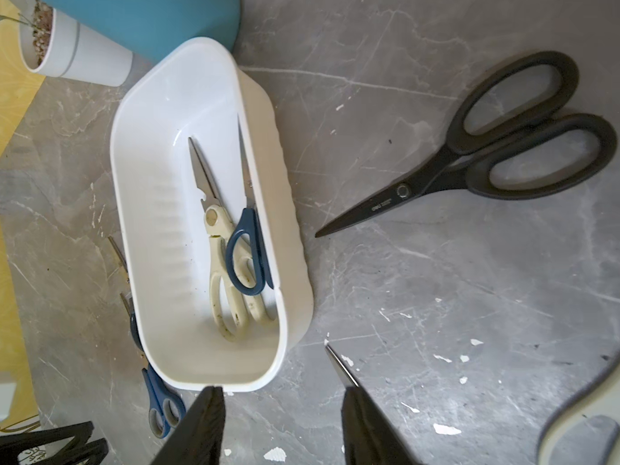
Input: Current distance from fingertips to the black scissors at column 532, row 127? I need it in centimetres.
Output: about 19.6 centimetres
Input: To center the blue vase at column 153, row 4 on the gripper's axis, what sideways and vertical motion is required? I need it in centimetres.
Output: left 8.9 centimetres, up 12.6 centimetres
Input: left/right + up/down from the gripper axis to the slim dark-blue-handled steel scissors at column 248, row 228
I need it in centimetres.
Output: left 2.4 centimetres, down 2.7 centimetres
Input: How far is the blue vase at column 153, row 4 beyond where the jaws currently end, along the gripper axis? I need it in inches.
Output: about 7.7 inches
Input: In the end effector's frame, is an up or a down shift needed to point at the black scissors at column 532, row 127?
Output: up
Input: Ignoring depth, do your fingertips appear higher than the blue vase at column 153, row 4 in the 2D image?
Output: no
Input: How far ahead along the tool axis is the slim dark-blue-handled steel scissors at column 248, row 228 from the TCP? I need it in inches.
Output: about 6.8 inches
